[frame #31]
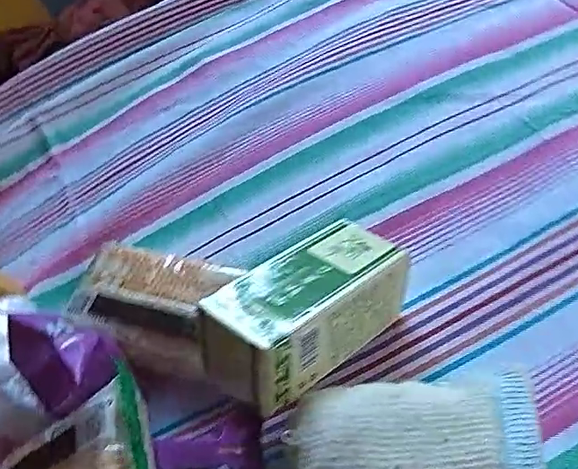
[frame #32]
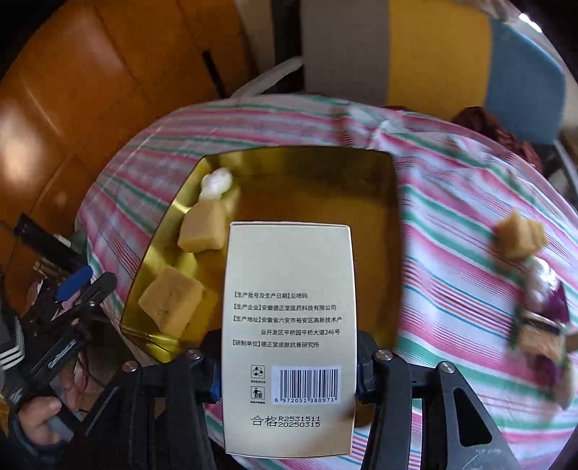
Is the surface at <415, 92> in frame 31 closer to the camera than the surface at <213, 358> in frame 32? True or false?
False
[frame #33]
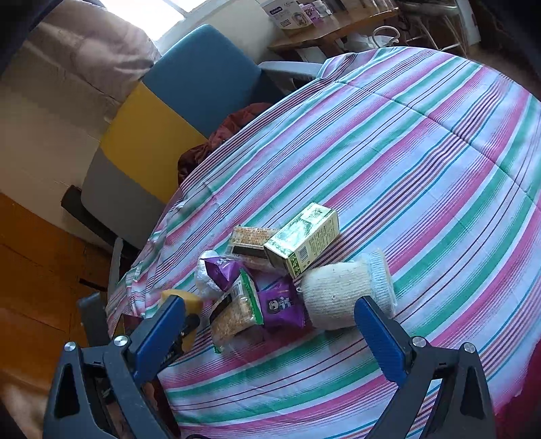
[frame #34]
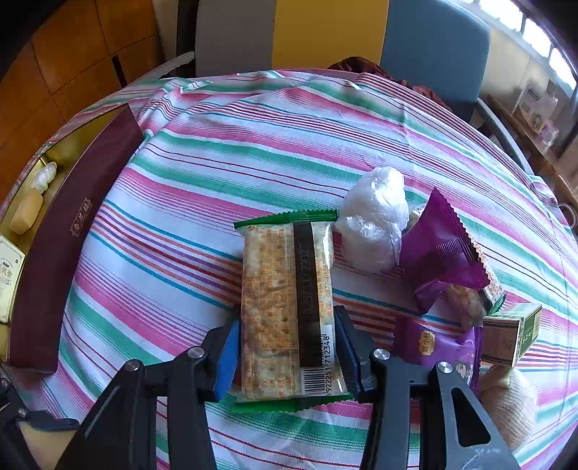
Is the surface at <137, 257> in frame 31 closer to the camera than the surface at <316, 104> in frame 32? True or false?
True
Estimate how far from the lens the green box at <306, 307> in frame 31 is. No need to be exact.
About 16 cm
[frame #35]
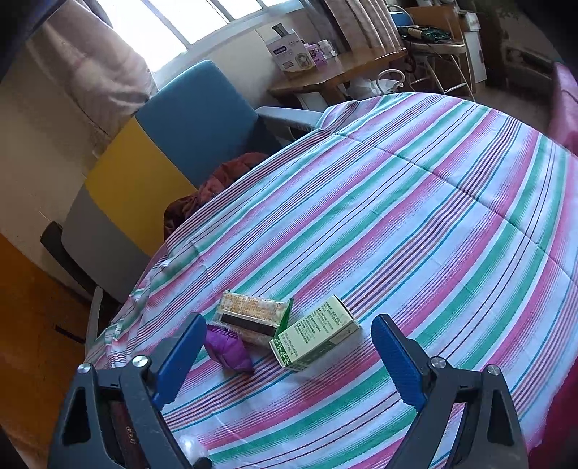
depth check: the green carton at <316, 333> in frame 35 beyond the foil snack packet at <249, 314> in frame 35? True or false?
False
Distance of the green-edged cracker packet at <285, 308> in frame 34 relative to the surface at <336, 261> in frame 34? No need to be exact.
About 5 cm
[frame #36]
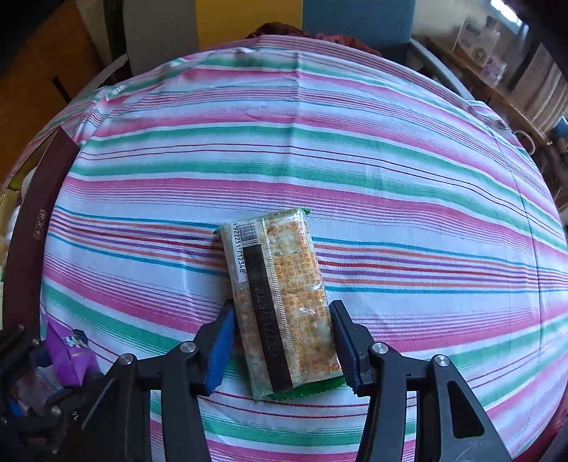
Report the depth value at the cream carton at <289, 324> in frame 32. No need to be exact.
About 8 cm
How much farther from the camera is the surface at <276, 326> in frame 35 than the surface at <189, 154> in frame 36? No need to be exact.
4 cm
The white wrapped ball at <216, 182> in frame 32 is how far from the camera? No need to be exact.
About 29 cm
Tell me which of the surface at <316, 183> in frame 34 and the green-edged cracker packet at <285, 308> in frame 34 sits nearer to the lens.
The green-edged cracker packet at <285, 308> in frame 34
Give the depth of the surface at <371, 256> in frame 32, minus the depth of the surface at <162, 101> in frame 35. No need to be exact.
-38 cm
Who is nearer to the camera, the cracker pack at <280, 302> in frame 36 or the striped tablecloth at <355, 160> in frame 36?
The cracker pack
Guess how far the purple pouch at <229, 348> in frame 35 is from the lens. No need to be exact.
About 20 cm
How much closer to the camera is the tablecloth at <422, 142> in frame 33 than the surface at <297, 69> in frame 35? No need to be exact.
58 cm
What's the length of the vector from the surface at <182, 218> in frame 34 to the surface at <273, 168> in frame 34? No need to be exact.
About 8 cm
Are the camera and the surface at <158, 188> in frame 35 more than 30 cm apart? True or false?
True
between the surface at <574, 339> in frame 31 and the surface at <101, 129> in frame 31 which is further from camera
The surface at <101, 129> in frame 31
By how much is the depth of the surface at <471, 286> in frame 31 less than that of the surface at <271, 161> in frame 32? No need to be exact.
8 cm
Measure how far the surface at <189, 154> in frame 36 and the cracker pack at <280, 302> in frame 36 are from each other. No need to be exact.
About 15 cm
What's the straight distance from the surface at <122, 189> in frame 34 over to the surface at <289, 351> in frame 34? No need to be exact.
About 19 cm
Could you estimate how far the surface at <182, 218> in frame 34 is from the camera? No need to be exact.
About 15 cm
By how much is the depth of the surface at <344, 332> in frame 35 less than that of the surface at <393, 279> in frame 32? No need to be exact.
3 cm
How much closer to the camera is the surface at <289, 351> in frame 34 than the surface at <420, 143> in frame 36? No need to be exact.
8 cm
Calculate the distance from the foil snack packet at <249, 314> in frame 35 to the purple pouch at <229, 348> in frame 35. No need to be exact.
About 5 cm
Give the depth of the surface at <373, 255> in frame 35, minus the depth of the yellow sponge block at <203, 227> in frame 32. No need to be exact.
-3 cm
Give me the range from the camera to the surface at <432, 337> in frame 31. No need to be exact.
About 20 cm
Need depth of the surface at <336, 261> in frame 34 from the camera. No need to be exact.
About 14 cm
